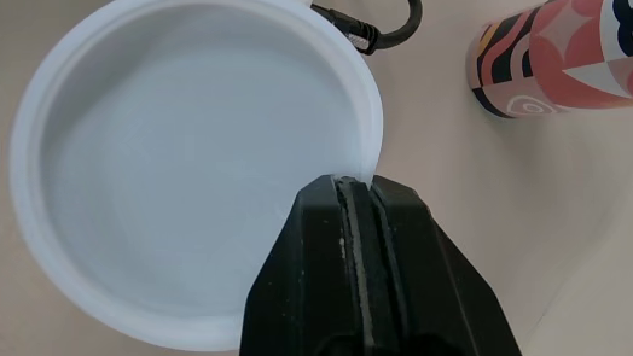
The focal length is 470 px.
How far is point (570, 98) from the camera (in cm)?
23.3
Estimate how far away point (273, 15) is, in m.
0.093
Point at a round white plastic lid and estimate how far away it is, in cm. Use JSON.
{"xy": [178, 118], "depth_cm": 10.1}
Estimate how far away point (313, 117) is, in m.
0.101
